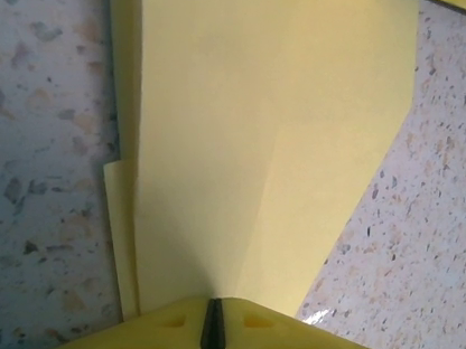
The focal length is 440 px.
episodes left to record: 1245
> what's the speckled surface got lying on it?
Overlapping yellow paper-like sheets are lying on it.
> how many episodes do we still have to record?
1245 episodes
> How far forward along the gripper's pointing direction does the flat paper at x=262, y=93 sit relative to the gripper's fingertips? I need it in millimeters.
Roughly 20 millimeters.
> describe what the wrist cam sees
Some yellow paper-like sheets lie overlapped on a pale speckled surface. The yellow gripper fingers show at the bottom edge, and a bit of something yellow pokes in at the top right corner.
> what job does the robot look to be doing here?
probably handling or folding paper
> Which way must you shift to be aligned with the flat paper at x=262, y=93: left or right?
Right.
